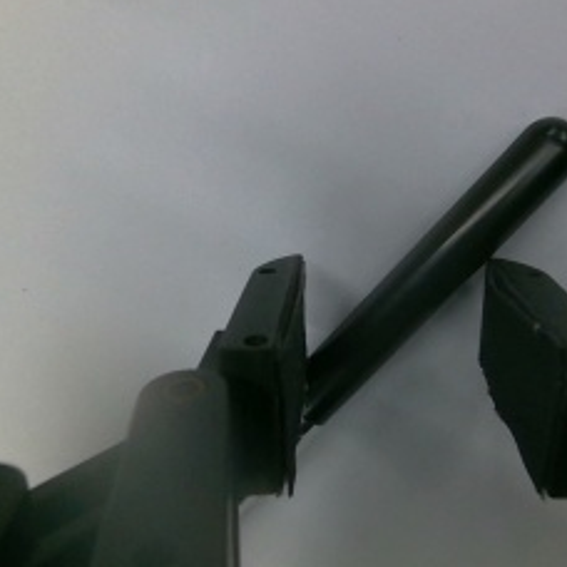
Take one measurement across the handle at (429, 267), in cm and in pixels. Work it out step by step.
Real size: about 1.1 cm
Opposite edges: (411, 249), (453, 291)
Size in the image = sqrt((453 - 411)^2 + (291 - 249)^2) = 59 px
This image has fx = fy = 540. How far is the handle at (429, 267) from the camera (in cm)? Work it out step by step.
Distance = focal length * real size / size in the image = 540 * 1.1 / 59 = 10.1 cm
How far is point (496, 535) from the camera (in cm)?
11.5
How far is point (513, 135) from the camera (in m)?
0.104
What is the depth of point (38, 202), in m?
0.126
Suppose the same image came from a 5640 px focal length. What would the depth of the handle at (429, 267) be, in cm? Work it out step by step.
Distance = focal length * real size / size in the image = 5640 * 1.1 / 59 = 105.2 cm
